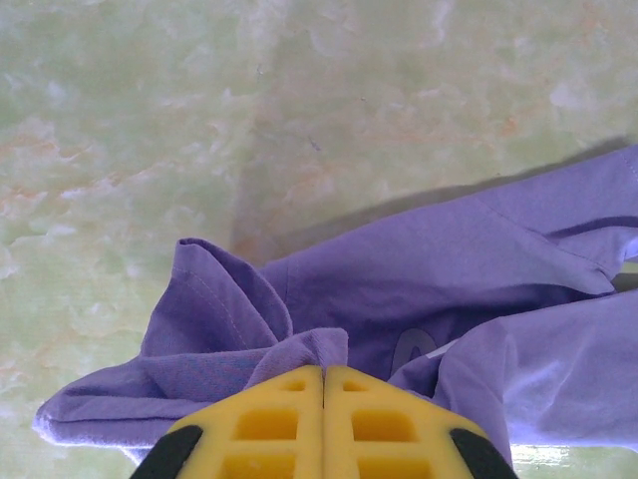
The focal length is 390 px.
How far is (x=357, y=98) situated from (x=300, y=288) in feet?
0.43

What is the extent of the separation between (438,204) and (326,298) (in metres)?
0.10

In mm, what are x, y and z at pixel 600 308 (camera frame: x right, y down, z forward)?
(173, 43, 238)

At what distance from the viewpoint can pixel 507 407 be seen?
224 mm

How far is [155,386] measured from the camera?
0.13m

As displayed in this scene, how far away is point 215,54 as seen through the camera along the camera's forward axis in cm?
26.3

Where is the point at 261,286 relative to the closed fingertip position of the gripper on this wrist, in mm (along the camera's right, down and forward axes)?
(-28, -7, 89)

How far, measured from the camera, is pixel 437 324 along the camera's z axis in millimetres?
255

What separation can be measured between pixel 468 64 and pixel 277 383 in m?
0.26

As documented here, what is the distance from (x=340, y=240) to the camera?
251 mm

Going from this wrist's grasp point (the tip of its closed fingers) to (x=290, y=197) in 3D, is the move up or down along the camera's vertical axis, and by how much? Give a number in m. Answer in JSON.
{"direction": "up", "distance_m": 0.058}

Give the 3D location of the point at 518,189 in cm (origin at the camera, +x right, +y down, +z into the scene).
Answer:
(13.1, -3.3, 25.5)

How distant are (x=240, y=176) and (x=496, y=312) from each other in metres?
0.19

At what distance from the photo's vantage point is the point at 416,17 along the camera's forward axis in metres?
0.27

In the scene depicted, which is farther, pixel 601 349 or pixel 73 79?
pixel 73 79

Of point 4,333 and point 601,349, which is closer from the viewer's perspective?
point 601,349

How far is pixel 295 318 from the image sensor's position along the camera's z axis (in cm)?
25.2

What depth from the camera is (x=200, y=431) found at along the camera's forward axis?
0.06 metres

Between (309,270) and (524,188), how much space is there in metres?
0.15

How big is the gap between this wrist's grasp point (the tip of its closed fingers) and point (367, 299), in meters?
0.16

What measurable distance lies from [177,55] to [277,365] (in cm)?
24.1

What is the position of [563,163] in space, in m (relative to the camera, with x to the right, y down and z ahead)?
(0.166, -0.052, 0.263)

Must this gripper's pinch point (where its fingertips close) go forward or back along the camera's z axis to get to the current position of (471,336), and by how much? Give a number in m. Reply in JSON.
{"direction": "forward", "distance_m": 0.121}

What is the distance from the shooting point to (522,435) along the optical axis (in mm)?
230
